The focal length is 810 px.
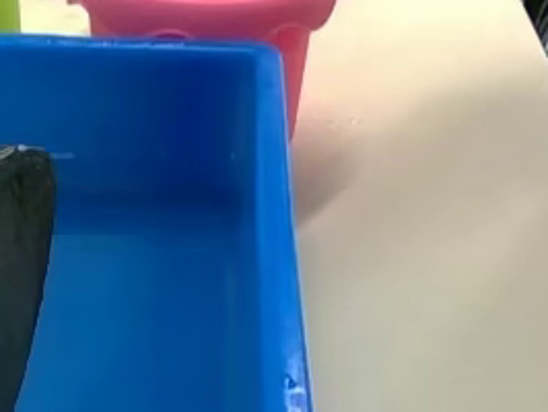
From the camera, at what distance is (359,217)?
0.335m

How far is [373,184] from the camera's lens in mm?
355

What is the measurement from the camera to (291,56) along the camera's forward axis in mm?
319

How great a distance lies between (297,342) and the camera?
16.3 centimetres

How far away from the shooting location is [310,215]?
1.096 ft

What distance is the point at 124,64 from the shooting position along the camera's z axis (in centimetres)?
29.0
